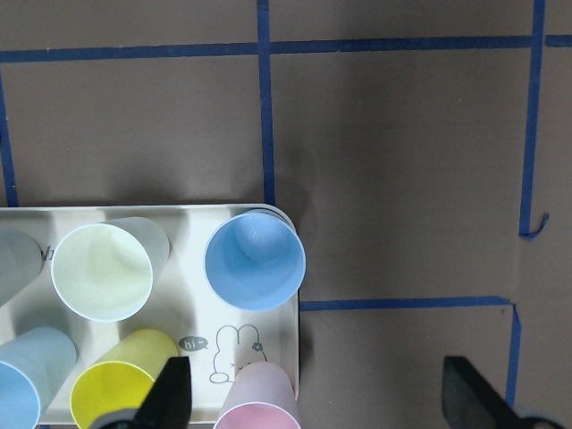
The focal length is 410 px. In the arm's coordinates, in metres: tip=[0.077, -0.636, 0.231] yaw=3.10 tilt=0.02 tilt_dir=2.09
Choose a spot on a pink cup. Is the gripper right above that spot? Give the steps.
Pink cup: pixel (261, 401)
Spot straight below the gripper: (303, 265)
Error right in the image ≈ -0.035 m
Error up in the image ≈ -0.111 m
Image right, in the arm's axes = (cos(yaw), sin(yaw)) = (cos(3.10), sin(3.10)) = (-0.999, 0.042)
Image up, in the arm's axes = (-sin(yaw), cos(yaw)) = (-0.042, -0.999)
Move = error right × image right + error up × image up = -0.035 × (-0.999, 0.042) + (-0.111) × (-0.042, -0.999) = (0.040, 0.109) m
New position = tip + move = (0.077, -0.636) + (0.040, 0.109) = (0.117, -0.527) m
Length of the move = √(0.040² + 0.109²) = 0.116 m
Lined up (within 0.02 m)? 0.116 ≥ 0.02, so no
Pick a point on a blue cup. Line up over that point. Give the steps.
Blue cup: pixel (255, 256)
Spot straight below the gripper: (303, 265)
Error right in the image ≈ -0.043 m
Error up in the image ≈ -0.010 m (measured in the arm's xy plane; from this camera angle, the point appears above the landing spot)
Image right, in the arm's axes = (cos(yaw), sin(yaw)) = (cos(3.10), sin(3.10)) = (-0.999, 0.042)
Image up, in the arm's axes = (-sin(yaw), cos(yaw)) = (-0.042, -0.999)
Move = error right × image right + error up × image up = -0.043 × (-0.999, 0.042) + (-0.010) × (-0.042, -0.999) = (0.043, 0.008) m
New position = tip + move = (0.077, -0.636) + (0.043, 0.008) = (0.120, -0.628) m
Length of the move = √(0.043² + 0.008²) = 0.044 m
Already lined up (within 0.02 m)? 0.044 ≥ 0.02, so no
